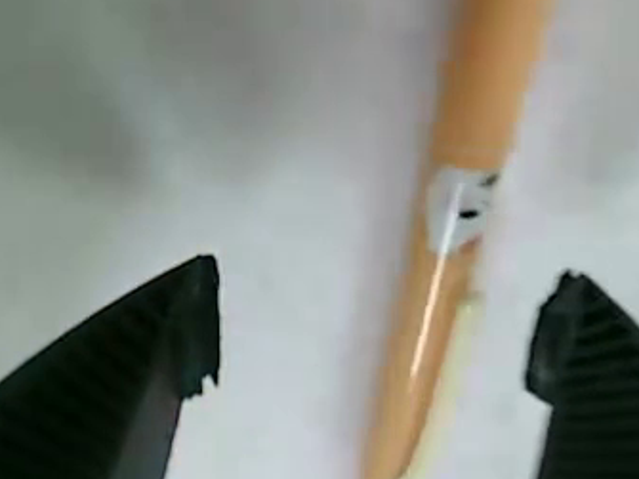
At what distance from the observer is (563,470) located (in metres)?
0.087

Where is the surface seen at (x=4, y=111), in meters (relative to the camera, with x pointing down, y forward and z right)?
(-0.020, 0.132, -0.050)

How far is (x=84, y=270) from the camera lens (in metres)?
0.149

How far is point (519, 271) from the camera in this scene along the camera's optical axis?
5.94 inches

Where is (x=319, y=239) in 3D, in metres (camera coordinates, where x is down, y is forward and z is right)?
(0.000, 0.147, 0.000)

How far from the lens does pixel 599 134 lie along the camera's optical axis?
5.46 inches

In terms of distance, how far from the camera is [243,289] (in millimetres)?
152

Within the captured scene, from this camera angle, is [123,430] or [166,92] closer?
[123,430]

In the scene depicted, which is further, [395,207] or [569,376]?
[395,207]

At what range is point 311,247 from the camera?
0.148m

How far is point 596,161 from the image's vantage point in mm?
141

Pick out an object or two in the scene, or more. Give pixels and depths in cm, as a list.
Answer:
- orange pen (500, 77): 12.9 cm

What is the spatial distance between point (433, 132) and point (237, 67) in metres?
0.033

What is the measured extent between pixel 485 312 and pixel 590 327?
4.7cm

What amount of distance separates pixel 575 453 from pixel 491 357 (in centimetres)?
7.1

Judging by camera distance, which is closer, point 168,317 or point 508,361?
point 168,317

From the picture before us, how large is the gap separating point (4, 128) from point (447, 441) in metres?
0.099

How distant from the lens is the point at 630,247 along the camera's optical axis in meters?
0.149
